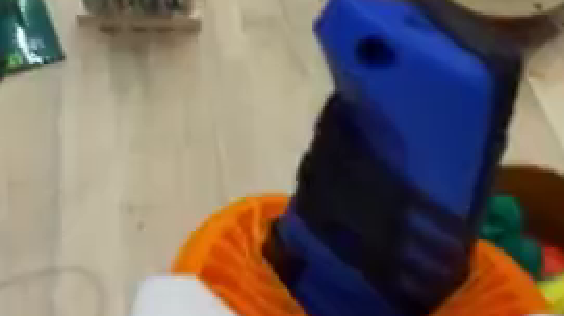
closer one (pixel [550, 275], pixel [38, 215]) ... pixel [550, 275]
sensor-to-pixel [121, 240] distance ... 64 cm
pixel [26, 175] to pixel [121, 240] straight line ... 11 cm
range to pixel [26, 175] ... 68 cm
pixel [525, 169] distance from viewpoint ... 56 cm
pixel [556, 219] z distance from camera ... 57 cm
depth reading for pixel [80, 127] ... 72 cm
